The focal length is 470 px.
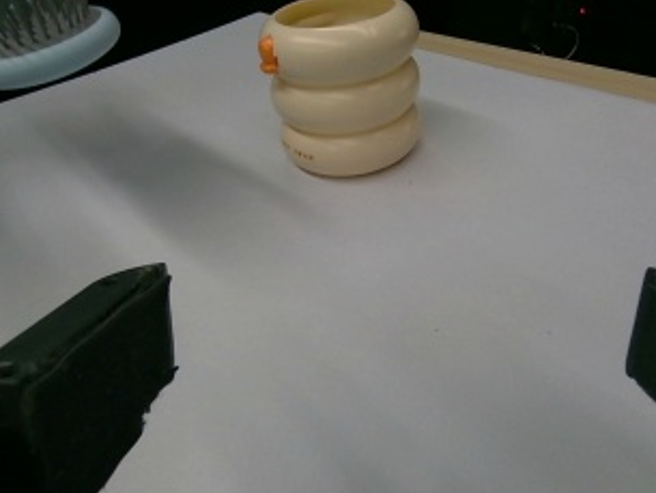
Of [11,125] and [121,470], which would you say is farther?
[11,125]

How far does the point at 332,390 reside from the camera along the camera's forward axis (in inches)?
8.04

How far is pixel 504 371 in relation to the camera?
197mm

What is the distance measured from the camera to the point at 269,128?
40.3 centimetres

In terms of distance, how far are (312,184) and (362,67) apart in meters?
0.087

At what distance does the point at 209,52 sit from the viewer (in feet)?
1.883

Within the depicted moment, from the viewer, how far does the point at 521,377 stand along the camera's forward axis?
19.4 centimetres

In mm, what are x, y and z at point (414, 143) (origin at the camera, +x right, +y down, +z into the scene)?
(61, -73, 327)

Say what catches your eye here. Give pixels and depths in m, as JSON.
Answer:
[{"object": "holder", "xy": [345, 87], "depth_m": 0.281}]

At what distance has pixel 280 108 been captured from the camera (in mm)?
309

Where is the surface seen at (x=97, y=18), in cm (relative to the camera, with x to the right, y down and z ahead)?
(-11.1, -11.0, 23.0)

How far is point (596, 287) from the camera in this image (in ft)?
0.730

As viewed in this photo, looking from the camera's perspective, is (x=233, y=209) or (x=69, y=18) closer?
(x=69, y=18)

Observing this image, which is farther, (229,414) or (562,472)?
(229,414)

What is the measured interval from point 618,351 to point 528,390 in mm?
45

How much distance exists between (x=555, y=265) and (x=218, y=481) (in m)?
0.188

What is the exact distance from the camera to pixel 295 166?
348 millimetres

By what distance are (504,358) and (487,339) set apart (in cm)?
1.2
